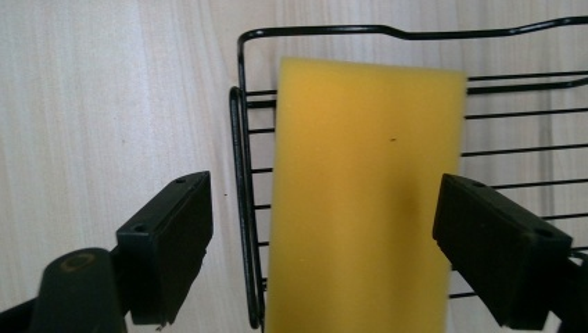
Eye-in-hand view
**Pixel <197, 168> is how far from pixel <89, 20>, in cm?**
Looks like 10 centimetres.

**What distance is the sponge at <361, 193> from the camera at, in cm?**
Around 11 centimetres.

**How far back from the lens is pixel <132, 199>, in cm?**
It's about 17 centimetres away.

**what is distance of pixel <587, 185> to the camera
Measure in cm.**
19 centimetres, roughly.

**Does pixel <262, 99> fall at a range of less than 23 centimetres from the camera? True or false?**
true

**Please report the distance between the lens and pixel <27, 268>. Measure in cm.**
17 centimetres or so.

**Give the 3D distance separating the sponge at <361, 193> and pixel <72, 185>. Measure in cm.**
Around 16 centimetres, point to point.

